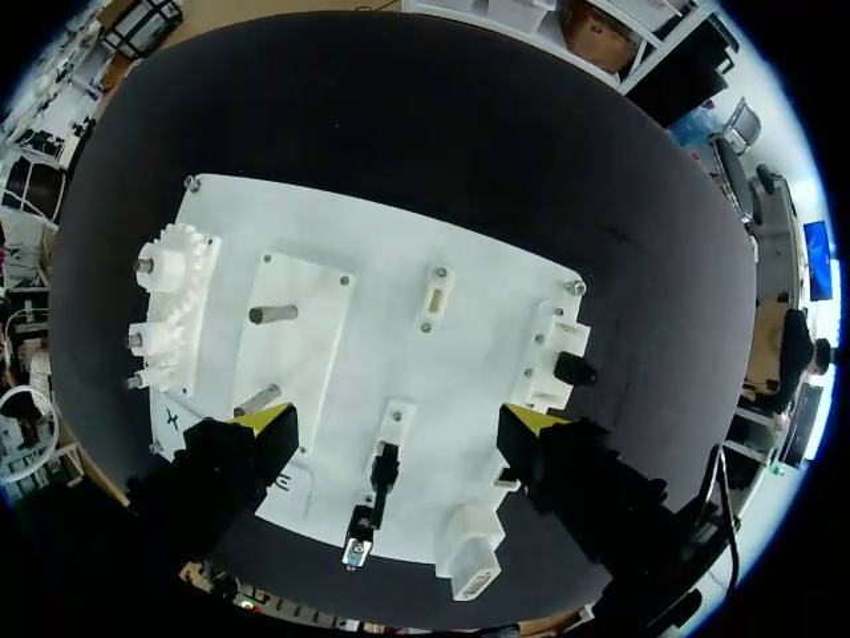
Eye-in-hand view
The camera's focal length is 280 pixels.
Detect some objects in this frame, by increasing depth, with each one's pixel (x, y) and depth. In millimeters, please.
- metal peg: [263, 314]; 110 mm
- metal peg: [263, 398]; 133 mm
- white plastic gear: [182, 238]; 136 mm
- white rectangular connector: [440, 282]; 150 mm
- white plastic board: [440, 319]; 156 mm

